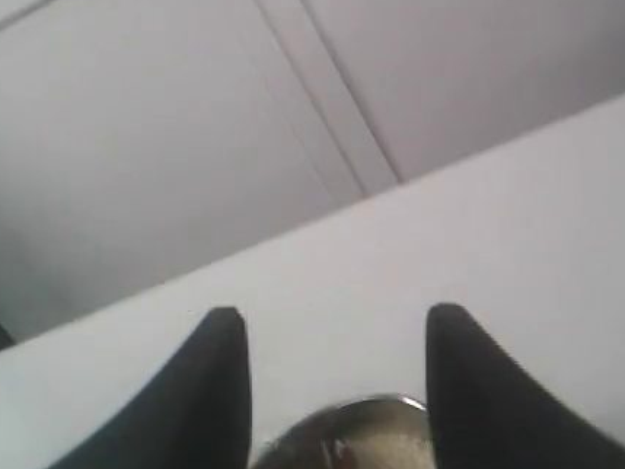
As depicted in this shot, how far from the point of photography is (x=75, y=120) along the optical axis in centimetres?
111.4

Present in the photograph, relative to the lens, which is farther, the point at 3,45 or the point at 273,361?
the point at 3,45

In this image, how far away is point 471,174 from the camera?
2.440 ft

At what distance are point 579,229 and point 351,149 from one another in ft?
1.804

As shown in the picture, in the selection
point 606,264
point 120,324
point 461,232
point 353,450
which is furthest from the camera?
point 120,324

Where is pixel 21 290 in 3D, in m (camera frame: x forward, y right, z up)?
(1.311, -0.516, -0.097)

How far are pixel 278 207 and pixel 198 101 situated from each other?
0.709 feet

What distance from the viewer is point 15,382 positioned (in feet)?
2.731

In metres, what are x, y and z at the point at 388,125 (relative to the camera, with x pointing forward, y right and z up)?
(1.073, 0.115, 0.164)

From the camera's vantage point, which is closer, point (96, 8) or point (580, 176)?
point (580, 176)

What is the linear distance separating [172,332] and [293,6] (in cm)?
49.1

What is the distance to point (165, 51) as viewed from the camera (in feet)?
3.410

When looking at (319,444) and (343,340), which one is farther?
(343,340)

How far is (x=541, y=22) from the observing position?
971 mm

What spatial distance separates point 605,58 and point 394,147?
0.325 metres

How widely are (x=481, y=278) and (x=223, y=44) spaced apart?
1.958 ft

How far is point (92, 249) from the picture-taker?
1244 mm

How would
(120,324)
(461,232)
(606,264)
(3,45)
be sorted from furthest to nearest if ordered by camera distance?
1. (3,45)
2. (120,324)
3. (461,232)
4. (606,264)

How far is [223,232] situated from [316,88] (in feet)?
0.996

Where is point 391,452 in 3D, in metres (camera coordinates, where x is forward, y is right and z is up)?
(0.416, 0.044, -0.120)

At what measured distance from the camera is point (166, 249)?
1.230m

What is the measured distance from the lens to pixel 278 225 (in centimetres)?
118.4

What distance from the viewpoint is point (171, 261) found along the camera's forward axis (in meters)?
1.242
